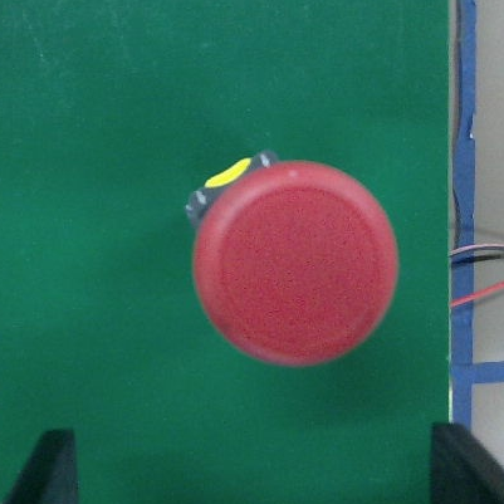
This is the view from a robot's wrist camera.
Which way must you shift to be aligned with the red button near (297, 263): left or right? right
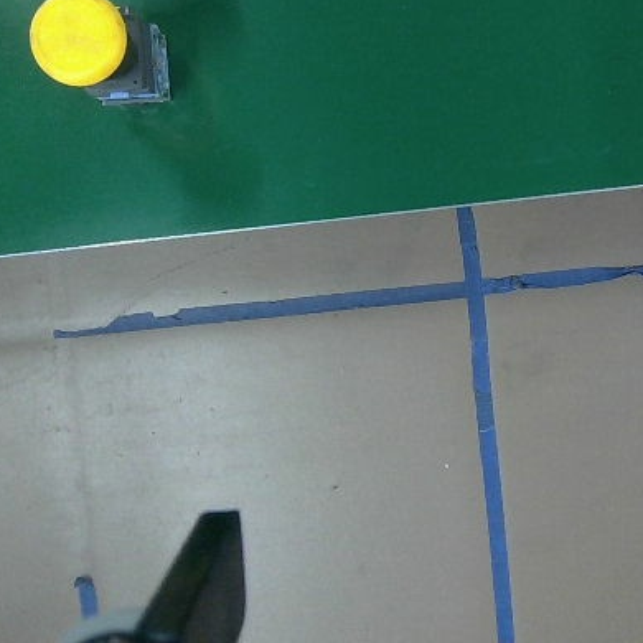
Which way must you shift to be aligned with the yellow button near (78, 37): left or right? left
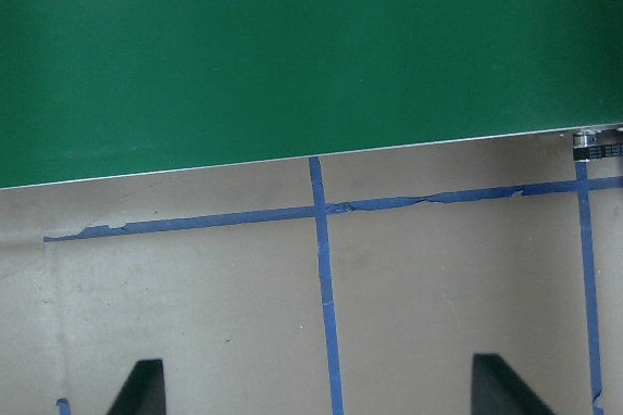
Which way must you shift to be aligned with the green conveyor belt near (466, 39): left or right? right
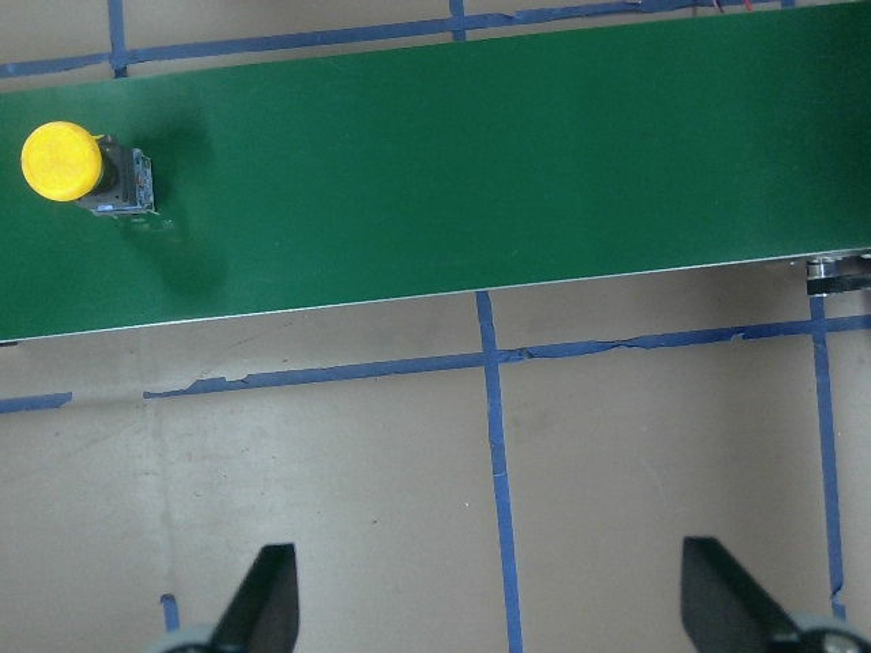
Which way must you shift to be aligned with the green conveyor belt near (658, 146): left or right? right
